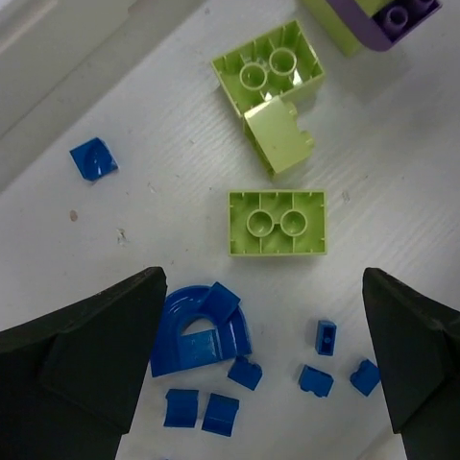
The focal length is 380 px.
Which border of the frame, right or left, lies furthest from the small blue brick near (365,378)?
left
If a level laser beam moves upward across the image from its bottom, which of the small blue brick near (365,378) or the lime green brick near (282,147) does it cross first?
the small blue brick
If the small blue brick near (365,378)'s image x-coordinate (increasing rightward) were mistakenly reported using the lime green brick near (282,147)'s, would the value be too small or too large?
too small
